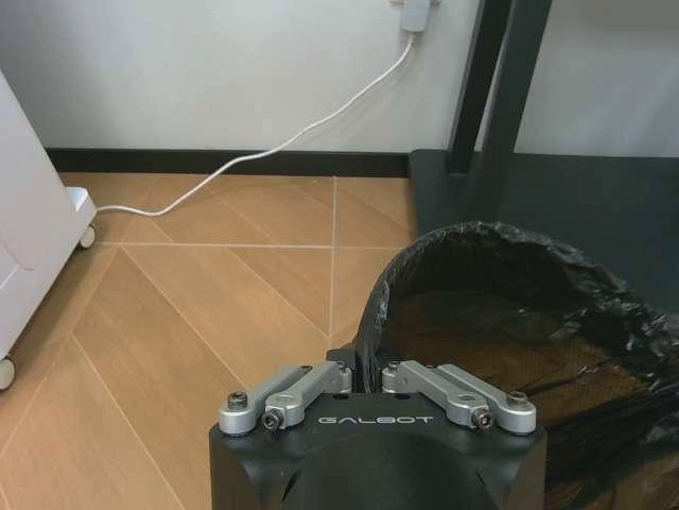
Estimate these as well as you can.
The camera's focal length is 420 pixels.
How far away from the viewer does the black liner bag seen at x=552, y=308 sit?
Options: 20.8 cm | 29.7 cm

29.7 cm

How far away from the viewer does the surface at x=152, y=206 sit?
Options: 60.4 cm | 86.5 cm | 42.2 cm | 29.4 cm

86.5 cm

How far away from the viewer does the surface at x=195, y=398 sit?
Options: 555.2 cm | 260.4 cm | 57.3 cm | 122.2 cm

57.3 cm

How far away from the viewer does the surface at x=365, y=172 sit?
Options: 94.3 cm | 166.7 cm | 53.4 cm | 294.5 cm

94.3 cm

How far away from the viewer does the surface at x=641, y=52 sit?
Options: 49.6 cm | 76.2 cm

76.2 cm

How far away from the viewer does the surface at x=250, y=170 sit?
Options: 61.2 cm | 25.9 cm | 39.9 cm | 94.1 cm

94.1 cm

